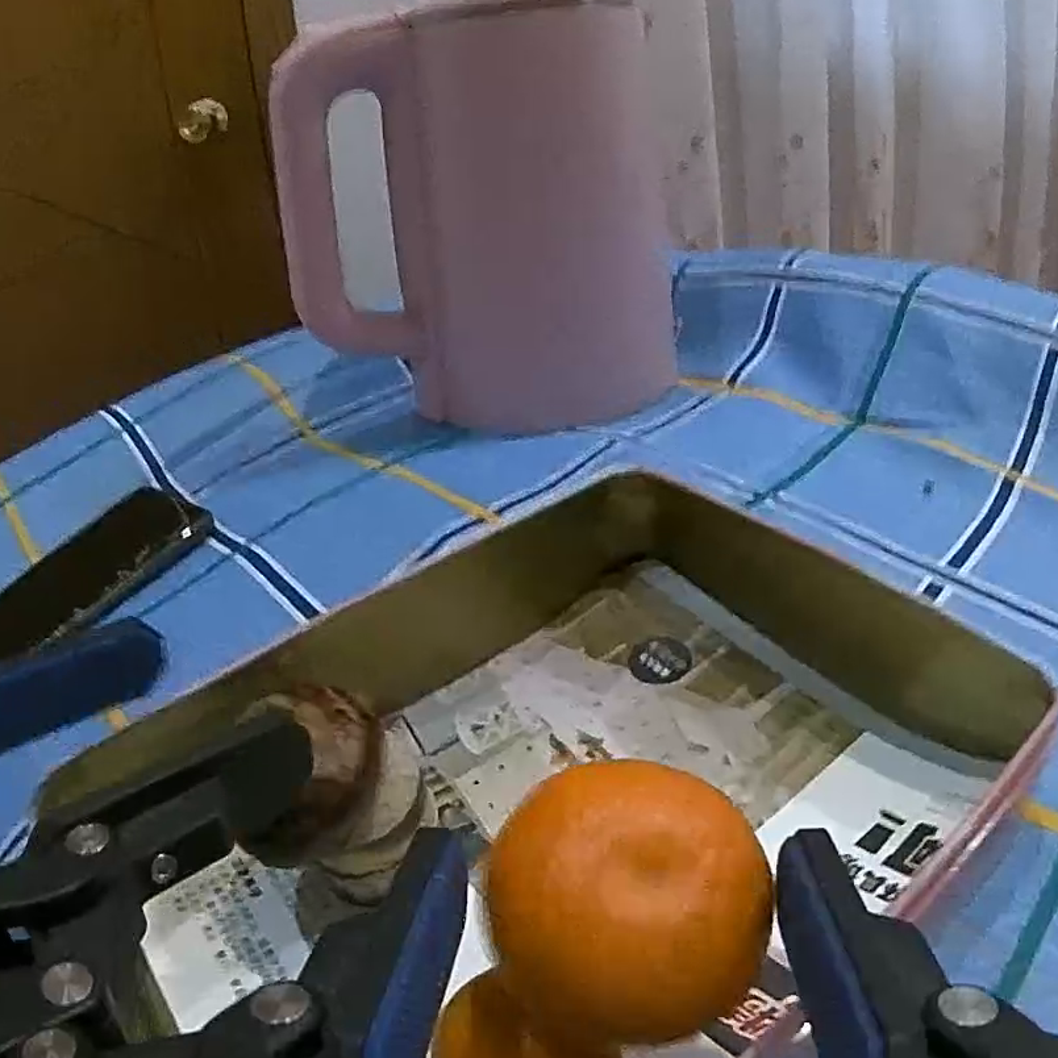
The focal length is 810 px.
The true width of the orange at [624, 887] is 4.0 cm.
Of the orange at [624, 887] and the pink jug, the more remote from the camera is the pink jug.
